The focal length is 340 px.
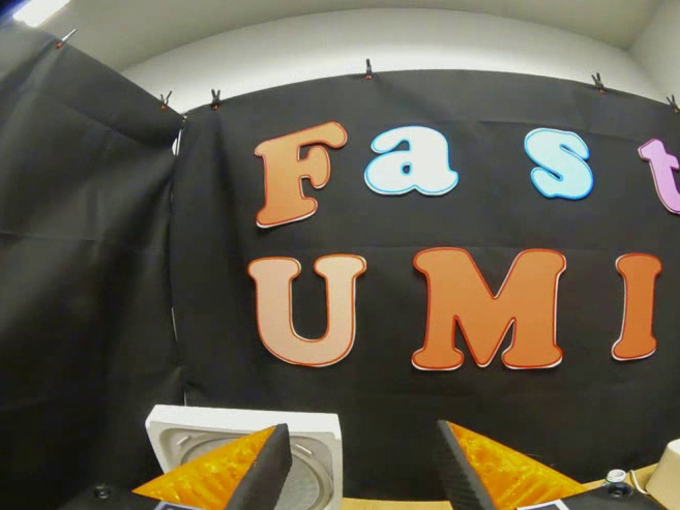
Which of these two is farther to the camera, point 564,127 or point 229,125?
point 229,125

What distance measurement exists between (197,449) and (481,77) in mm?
1230

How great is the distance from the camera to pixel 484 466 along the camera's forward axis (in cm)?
9.1

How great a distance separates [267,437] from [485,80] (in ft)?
3.658

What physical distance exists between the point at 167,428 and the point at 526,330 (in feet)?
2.483

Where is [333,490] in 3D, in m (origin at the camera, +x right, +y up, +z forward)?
(-0.014, -0.364, 0.346)

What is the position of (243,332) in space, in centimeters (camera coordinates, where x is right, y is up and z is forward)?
(-29.7, -26.2, 95.4)

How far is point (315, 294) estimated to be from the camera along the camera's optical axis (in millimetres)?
890

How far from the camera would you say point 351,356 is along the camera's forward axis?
0.821m

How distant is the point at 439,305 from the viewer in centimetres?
76.1

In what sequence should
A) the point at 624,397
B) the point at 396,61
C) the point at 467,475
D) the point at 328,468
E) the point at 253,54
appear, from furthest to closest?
the point at 253,54 > the point at 396,61 > the point at 624,397 > the point at 328,468 > the point at 467,475

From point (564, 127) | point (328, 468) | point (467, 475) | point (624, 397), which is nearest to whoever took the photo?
point (467, 475)

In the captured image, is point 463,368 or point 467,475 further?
point 463,368

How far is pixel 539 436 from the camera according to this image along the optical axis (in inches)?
23.79

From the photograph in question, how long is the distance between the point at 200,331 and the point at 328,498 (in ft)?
2.610

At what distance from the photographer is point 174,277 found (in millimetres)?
1016

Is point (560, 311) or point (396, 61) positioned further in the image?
point (396, 61)

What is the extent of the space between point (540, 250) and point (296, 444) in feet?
2.316

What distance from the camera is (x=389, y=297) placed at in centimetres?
81.0

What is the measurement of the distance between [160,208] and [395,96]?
33.77 inches

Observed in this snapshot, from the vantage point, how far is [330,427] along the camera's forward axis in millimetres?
343

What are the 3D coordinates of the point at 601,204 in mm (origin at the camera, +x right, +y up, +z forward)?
(667, 176, 653)

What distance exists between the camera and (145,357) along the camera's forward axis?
832 mm
